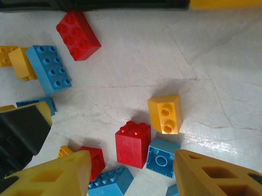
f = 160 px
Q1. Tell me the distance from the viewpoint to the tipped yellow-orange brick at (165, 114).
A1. From the viewpoint of this photo, the tipped yellow-orange brick at (165, 114) is 14.8 cm away.

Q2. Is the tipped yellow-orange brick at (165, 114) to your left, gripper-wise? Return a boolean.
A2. false

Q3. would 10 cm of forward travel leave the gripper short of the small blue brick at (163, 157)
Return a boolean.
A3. false

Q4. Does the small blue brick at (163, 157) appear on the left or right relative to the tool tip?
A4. With the gripper as reference, the small blue brick at (163, 157) sits to the right.

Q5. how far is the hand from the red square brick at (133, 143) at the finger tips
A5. Distance from the fingertips to the red square brick at (133, 143): 7.9 cm.

